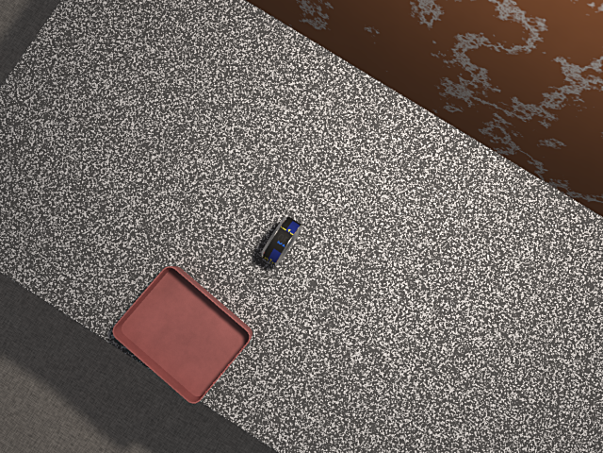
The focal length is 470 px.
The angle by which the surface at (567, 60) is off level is 90 deg.
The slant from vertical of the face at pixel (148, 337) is 90 deg.
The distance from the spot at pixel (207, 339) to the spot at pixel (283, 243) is 23.0 centimeters.
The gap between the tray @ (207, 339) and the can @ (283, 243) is 11.1 centimeters.
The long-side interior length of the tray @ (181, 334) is 19.1 centimeters.
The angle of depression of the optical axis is 85 deg.
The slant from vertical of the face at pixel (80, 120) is 90 deg.
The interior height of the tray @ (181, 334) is 3.5 centimeters.
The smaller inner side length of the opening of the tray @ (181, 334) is 15.1 centimeters.
